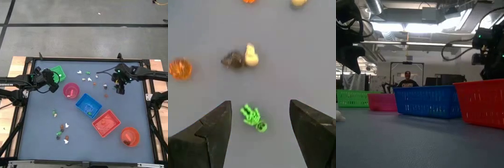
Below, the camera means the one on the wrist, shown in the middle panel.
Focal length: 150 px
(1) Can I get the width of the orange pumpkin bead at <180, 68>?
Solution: About 1.0 in across.
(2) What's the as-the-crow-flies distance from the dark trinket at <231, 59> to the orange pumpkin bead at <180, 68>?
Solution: Somewhere around 2.2 in.
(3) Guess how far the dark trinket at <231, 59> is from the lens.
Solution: The dark trinket at <231, 59> sits about 6.4 in away.
